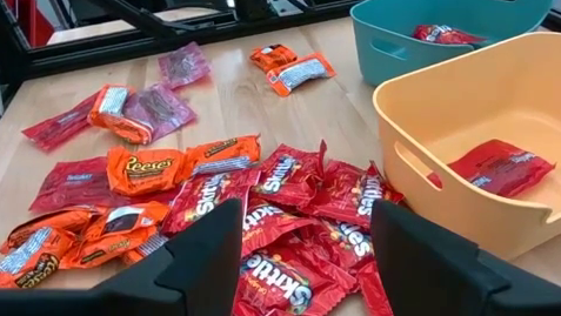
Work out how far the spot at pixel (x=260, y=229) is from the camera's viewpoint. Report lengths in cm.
Roughly 27.0 cm.
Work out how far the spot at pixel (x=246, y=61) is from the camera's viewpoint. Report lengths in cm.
Roughly 52.2 cm.
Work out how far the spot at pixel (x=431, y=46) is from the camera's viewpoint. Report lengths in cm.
Roughly 34.0 cm.
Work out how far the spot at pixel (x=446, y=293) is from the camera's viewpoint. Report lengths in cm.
Roughly 7.1 cm.
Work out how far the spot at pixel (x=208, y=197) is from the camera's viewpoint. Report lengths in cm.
Roughly 30.1 cm.
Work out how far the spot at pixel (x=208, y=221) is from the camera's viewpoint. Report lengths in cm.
Roughly 8.7 cm.
